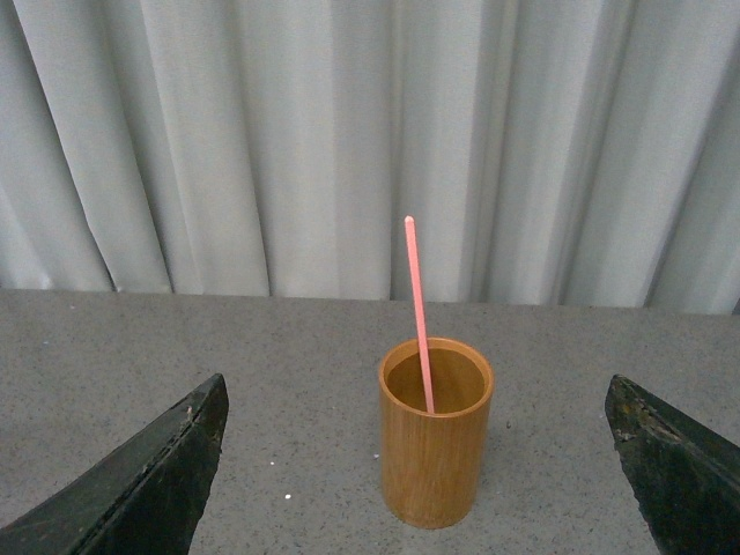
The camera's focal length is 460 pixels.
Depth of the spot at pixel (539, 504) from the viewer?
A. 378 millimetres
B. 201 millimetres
A
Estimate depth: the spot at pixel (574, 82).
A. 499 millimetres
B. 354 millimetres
A
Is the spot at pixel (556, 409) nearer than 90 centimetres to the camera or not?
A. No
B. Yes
B
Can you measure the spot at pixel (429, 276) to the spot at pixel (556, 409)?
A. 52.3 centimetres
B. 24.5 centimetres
B
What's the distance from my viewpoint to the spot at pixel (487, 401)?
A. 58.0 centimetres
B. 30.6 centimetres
B
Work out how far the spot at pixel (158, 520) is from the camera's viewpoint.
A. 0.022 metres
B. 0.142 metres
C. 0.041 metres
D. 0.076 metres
D
